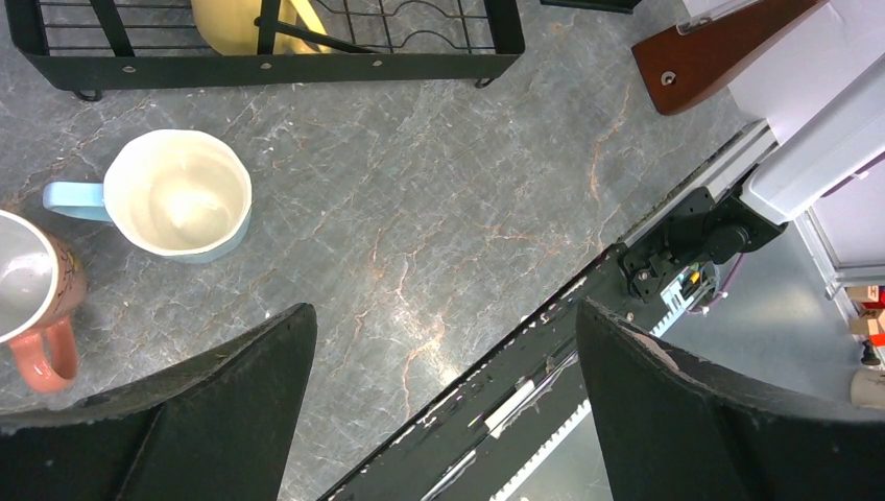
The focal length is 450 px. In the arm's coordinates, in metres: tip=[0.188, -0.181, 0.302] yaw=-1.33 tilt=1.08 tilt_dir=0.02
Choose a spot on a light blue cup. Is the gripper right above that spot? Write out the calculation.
Light blue cup: pixel (177, 194)
Spot straight below the gripper: (327, 318)
Offset right in the picture ≈ -0.126 m
Offset up in the picture ≈ 0.101 m
Picture right, in the arm's axes = (cos(yaw), sin(yaw)) = (cos(-1.33), sin(-1.33)) = (0.238, -0.971)
Picture up, in the arm's axes = (-sin(yaw), cos(yaw)) = (0.971, 0.238)
Move = offset right × picture right + offset up × picture up = -0.126 × (0.238, -0.971) + 0.101 × (0.971, 0.238) = (0.068, 0.146) m
Goal = tip + move = (0.188, -0.181) + (0.068, 0.146) = (0.256, -0.035) m
Length of the move = √(0.068² + 0.146²) = 0.161 m
Lined up (within 0.02 m)? 0.161 ≥ 0.02, so no
